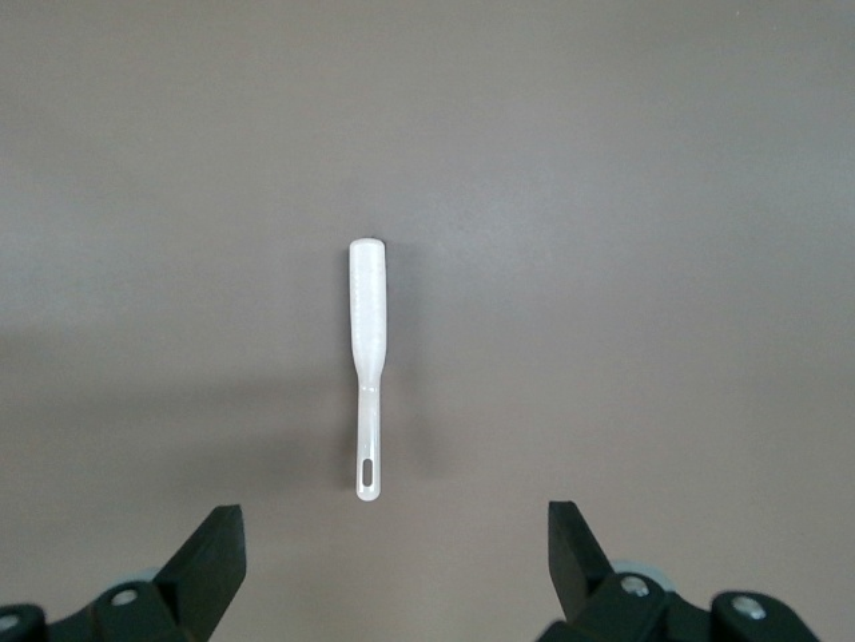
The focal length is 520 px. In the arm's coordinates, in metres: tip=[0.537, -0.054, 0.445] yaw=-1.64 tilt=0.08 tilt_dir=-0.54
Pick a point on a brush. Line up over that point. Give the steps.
Brush: at (368, 336)
Where the gripper would land: (404, 355)
Gap right in the picture ≈ -0.039 m
Gap up in the picture ≈ 0.027 m
Picture right, in the arm's axes = (cos(yaw), sin(yaw)) = (cos(-1.64), sin(-1.64)) = (-0.069, -0.998)
Picture up, in the arm's axes = (-sin(yaw), cos(yaw)) = (0.998, -0.069)
Move = gap right × picture right + gap up × picture up = -0.039 × (-0.069, -0.998) + 0.027 × (0.998, -0.069) = (0.030, 0.037) m
Target = tip + move = (0.537, -0.054) + (0.030, 0.037) = (0.567, -0.017) m
Distance to move = √(0.030² + 0.037²) = 0.048 m
Lined up before the move (within 0.02 m)? 0.048 ≥ 0.02, so no
